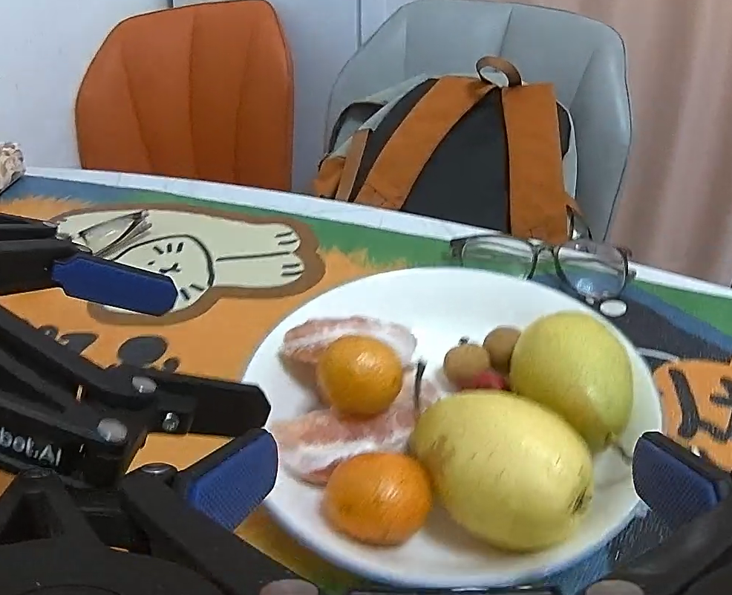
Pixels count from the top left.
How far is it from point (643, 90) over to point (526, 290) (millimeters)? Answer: About 1203 mm.
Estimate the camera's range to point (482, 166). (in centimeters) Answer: Depth: 66 cm.
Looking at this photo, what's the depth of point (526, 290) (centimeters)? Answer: Its depth is about 32 cm.
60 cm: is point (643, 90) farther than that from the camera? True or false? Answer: true
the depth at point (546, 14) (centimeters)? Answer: 73 cm, roughly.
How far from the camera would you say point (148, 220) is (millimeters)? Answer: Approximately 504 mm.
